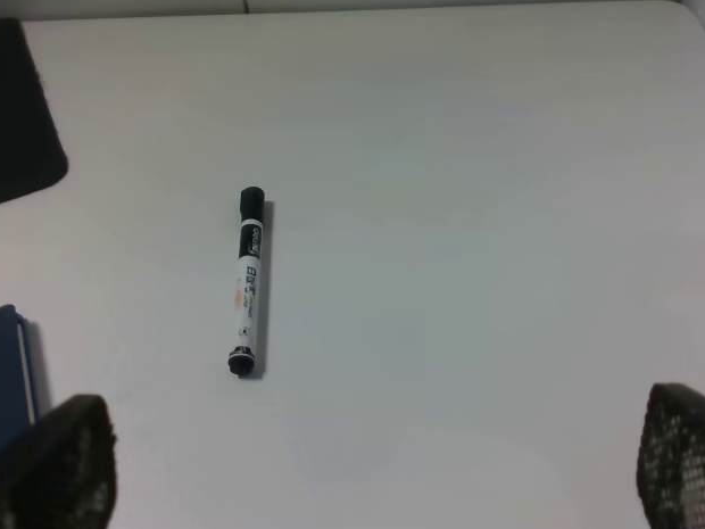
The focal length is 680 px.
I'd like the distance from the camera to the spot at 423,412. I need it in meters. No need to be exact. 0.39 meters.
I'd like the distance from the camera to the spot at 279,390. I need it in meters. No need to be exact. 0.40 meters.
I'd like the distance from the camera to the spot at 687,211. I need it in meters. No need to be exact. 0.48 meters.
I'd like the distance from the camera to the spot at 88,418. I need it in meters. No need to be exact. 0.11 meters.
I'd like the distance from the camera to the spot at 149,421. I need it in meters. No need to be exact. 0.39 meters.
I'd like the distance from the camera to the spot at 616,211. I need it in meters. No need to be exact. 0.49 meters.
